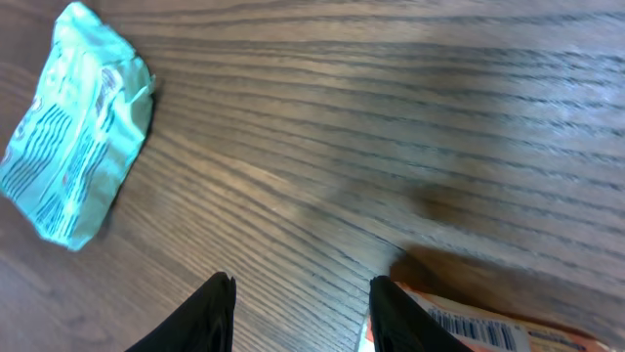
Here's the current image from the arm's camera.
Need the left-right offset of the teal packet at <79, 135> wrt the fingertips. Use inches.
Left: 4.9 inches.
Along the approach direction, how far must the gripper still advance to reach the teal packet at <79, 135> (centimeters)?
9.0 centimeters.
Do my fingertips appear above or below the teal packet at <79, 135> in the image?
Below.
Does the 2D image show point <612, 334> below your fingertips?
Yes.
